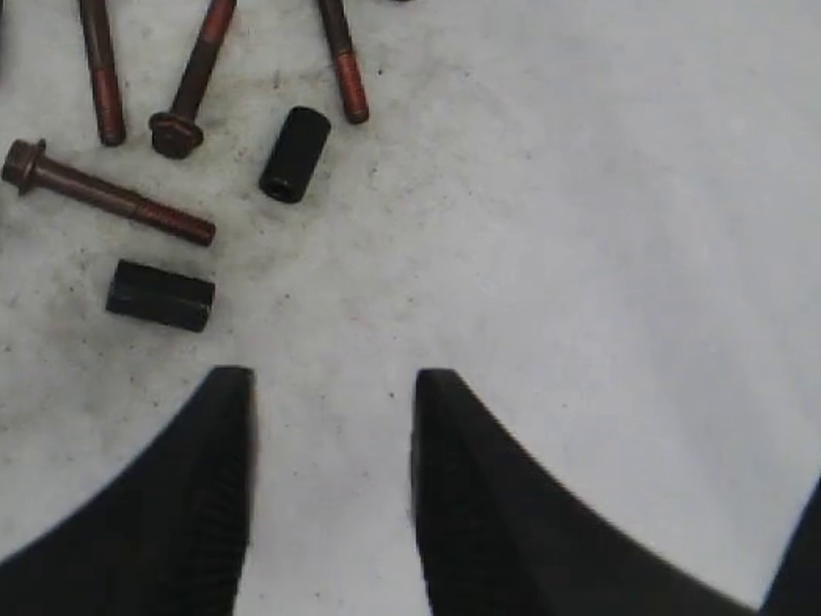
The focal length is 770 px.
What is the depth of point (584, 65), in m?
0.36
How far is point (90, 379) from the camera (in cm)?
25.5
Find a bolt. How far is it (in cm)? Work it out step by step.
Location: (110, 192)
Edges: (5, 159), (189, 212)
Apparent span = sqrt((189 - 5)^2 + (212 - 159)^2) = 191 px
Real span ≈ 6.4 cm
Depth = focal length * real span / apparent span = 770 * 6.4 / 191 = 25.8 cm
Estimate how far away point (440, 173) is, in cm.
31.9
